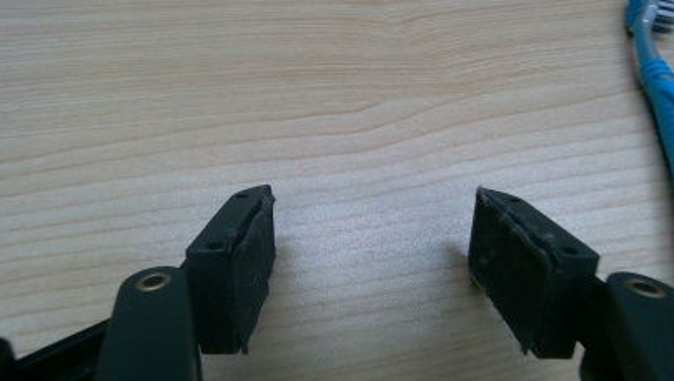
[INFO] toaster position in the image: Toaster not found.
